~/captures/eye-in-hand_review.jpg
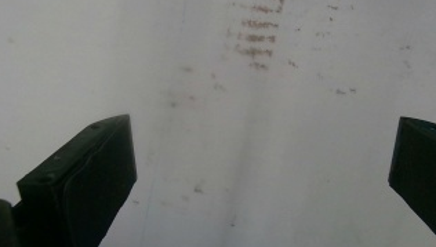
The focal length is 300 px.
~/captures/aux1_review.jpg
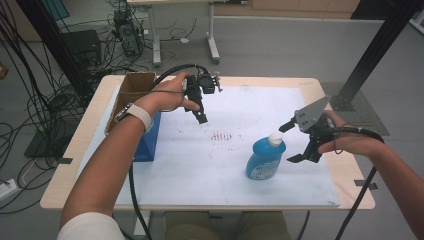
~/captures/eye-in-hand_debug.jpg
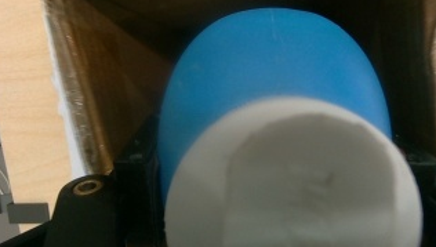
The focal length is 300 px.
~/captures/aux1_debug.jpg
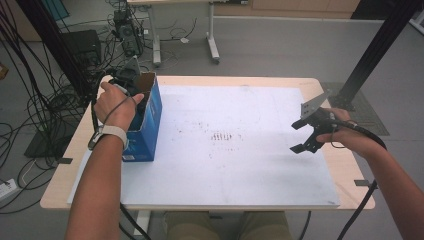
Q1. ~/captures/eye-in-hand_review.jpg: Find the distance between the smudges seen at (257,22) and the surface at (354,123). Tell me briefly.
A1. Estimated: 11.2 centimeters.

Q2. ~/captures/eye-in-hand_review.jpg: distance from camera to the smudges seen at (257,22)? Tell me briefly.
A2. That's 23.5 centimeters.

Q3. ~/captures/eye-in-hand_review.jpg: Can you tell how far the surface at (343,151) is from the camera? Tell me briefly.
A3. Approximately 24.1 centimeters.

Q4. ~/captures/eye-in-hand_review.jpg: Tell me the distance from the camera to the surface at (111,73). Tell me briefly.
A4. About 25.9 centimeters.

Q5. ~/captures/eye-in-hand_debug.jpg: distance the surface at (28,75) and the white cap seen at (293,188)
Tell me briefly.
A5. Best guess: 31.0 centimeters.

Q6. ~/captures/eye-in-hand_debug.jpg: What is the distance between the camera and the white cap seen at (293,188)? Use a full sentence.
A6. The camera is 5.5 centimeters from the white cap seen at (293,188).

